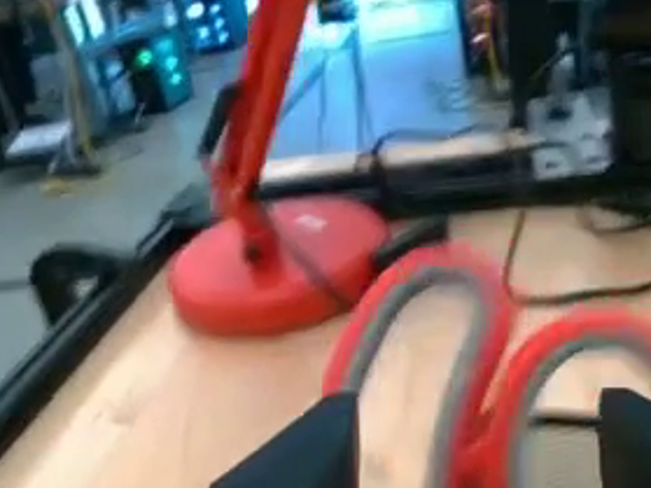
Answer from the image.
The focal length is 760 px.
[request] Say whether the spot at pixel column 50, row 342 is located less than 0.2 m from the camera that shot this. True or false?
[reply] False.
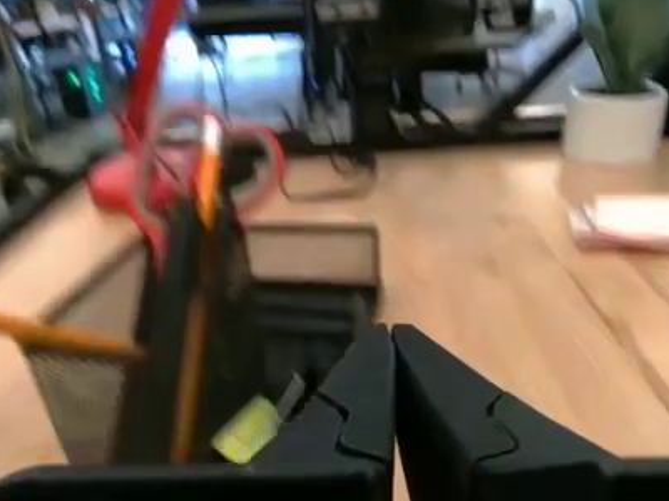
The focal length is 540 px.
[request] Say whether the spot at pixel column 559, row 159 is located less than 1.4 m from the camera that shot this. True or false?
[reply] True.
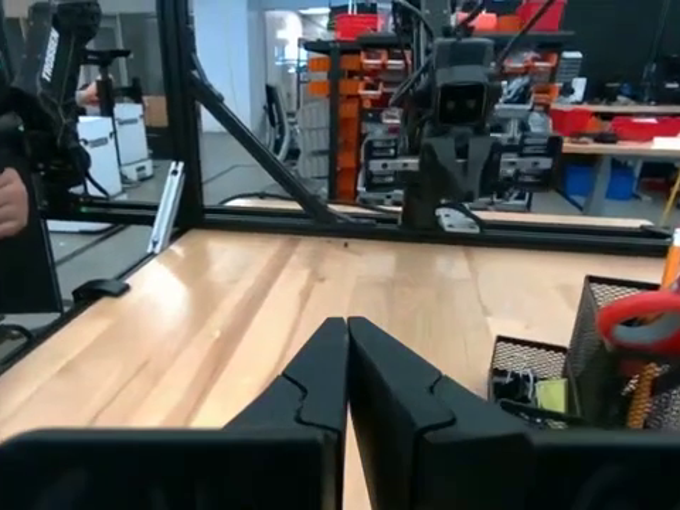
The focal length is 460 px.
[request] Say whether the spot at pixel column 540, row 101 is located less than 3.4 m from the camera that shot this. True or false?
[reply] True.
